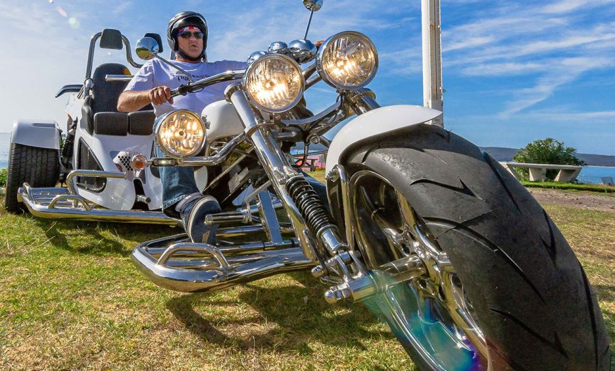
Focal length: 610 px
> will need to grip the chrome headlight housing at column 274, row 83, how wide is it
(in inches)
7.4
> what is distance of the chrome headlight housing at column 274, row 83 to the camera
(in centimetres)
201.3
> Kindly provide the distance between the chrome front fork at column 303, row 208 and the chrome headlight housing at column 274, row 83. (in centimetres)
43.2
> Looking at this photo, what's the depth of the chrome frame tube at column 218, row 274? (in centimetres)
197.9
